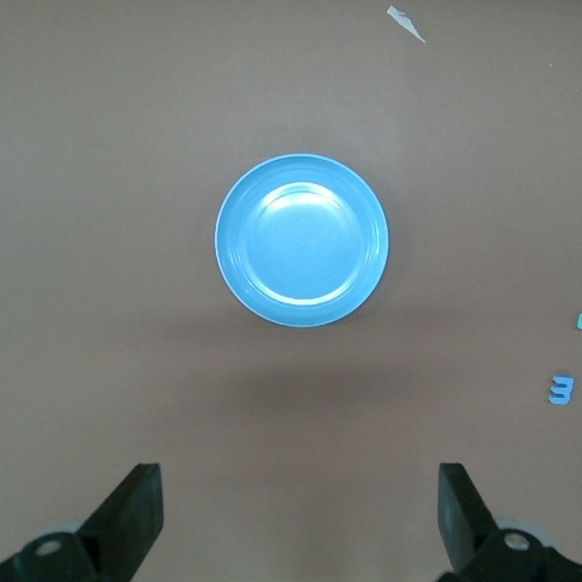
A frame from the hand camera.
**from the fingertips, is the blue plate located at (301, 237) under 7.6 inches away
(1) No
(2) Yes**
(1) No

